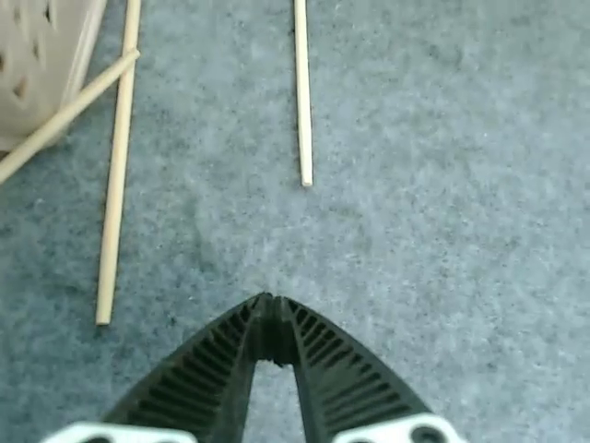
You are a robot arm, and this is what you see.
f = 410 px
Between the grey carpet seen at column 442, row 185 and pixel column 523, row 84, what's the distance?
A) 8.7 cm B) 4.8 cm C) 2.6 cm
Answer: A
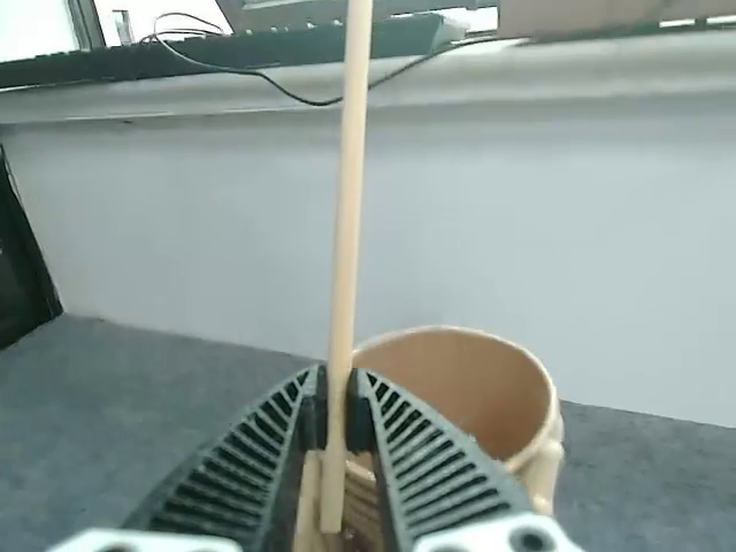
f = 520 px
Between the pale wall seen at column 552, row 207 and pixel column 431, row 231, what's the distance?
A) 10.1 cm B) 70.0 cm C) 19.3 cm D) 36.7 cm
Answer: A
